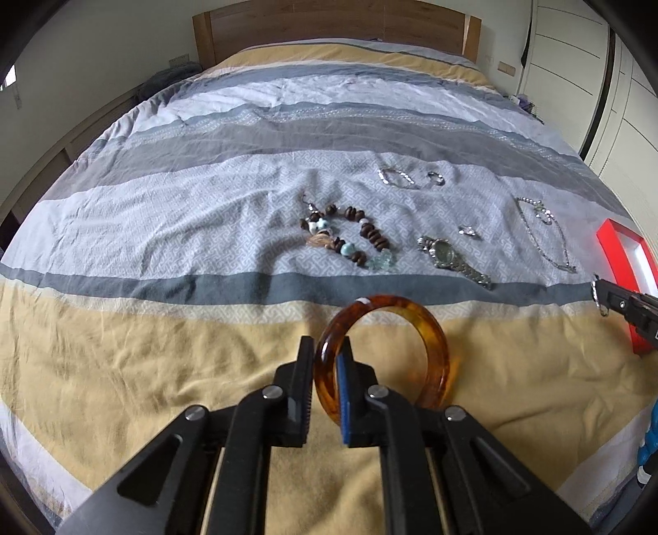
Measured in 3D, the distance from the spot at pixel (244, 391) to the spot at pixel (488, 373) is 15.3 cm.
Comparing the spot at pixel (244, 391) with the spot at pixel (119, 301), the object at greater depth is the spot at pixel (119, 301).
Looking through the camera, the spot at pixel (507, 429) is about 10.8 cm away.
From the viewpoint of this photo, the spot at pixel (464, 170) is 26.9 cm away.
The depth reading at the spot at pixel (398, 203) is 22.7 cm.
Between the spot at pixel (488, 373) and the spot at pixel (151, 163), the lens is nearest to the spot at pixel (488, 373).
